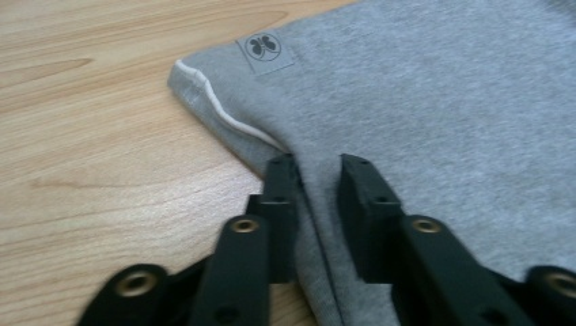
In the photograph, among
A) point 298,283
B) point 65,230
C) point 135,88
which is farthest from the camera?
point 135,88

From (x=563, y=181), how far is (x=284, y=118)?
0.319ft

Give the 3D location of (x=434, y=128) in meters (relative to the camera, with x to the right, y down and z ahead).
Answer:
(0.055, -0.013, 0.110)

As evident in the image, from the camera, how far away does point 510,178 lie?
0.100m

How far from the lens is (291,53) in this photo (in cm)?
13.0

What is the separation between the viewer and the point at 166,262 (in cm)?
10.3

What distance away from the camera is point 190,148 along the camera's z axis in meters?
0.122

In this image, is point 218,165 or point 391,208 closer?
point 391,208

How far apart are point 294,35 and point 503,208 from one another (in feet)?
0.354

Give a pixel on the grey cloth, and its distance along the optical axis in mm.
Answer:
(440, 102), 118 mm

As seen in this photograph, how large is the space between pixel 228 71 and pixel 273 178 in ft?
0.183

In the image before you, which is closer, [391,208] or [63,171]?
[391,208]

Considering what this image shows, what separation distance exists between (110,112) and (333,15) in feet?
0.372

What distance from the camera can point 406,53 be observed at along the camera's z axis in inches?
5.25

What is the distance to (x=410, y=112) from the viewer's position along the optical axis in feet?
0.376

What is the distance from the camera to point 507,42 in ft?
0.458

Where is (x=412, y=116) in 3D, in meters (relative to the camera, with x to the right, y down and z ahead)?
(0.048, -0.018, 0.113)

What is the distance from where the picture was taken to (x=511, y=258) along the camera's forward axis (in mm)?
89
